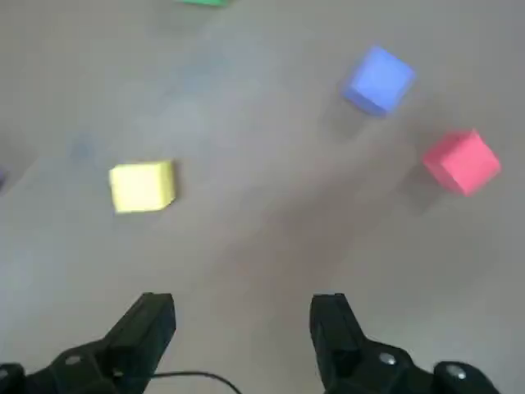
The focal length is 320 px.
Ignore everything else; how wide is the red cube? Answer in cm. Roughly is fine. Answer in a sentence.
To grasp the red cube, the gripper must open about 8 centimetres.
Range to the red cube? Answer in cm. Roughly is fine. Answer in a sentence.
The estimated depth of the red cube from the camera is 42 centimetres.
